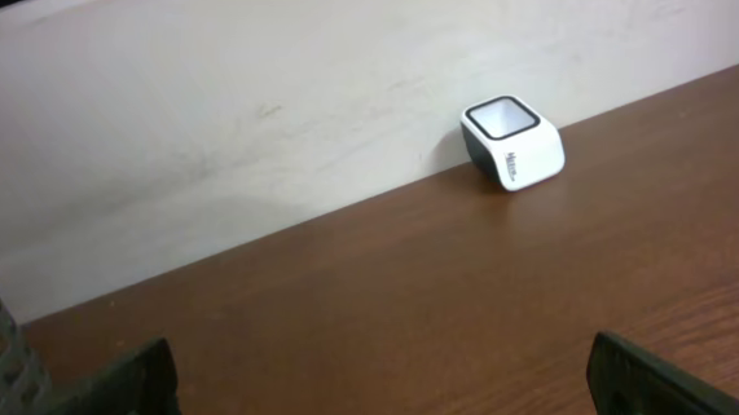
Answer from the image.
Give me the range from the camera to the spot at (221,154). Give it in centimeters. 59.9 cm
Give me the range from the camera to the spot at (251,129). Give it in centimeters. 59.0 cm
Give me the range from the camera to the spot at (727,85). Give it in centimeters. 59.5 cm
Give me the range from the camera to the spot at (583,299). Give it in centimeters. 33.5 cm
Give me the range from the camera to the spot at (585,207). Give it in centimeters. 44.6 cm
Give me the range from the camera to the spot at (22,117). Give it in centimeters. 54.7 cm
